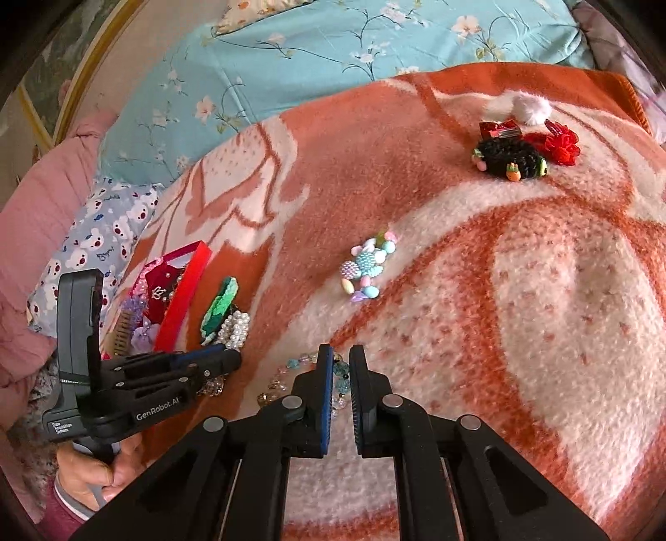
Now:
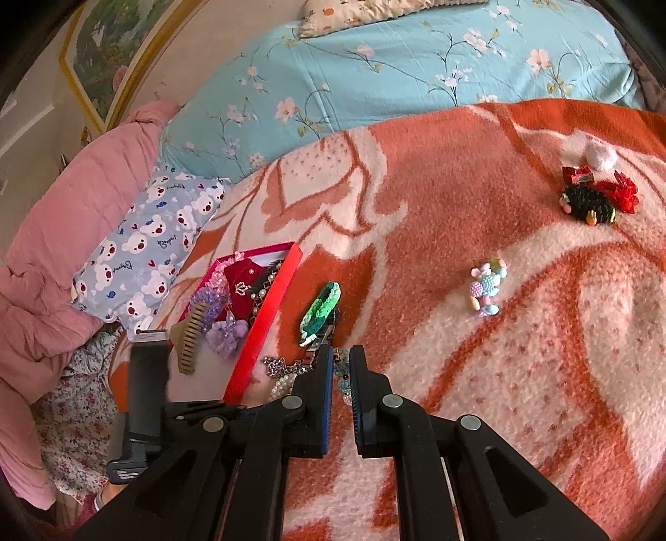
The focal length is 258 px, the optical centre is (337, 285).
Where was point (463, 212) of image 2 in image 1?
[359, 187]
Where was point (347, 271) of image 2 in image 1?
[248, 265]
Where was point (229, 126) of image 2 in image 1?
[156, 131]
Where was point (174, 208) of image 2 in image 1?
[110, 219]
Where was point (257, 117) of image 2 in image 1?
[178, 120]
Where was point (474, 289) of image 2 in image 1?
[345, 269]
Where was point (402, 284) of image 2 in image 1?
[287, 273]
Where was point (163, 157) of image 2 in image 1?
[102, 169]
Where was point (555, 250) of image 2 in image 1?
[461, 213]
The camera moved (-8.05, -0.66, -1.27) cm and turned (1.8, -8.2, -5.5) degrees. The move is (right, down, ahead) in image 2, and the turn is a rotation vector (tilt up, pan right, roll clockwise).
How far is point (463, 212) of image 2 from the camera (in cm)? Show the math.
In image 1: (359, 187)
Lens distortion: too large to triangulate
Depth ≈ 28.1 cm
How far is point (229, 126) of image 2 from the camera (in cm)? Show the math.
In image 1: (156, 131)
Lens distortion: too large to triangulate
Depth ≈ 54.3 cm
